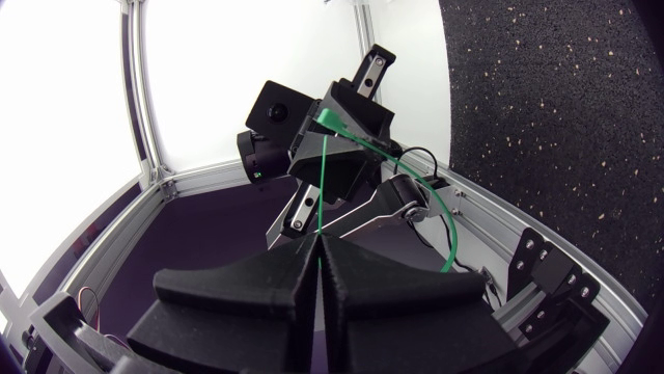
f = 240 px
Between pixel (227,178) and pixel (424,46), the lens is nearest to pixel (424,46).
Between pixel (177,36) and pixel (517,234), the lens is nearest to pixel (517,234).
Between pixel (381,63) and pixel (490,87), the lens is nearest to pixel (381,63).
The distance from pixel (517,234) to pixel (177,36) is 96.0 centimeters.
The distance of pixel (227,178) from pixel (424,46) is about 66.0 centimeters.
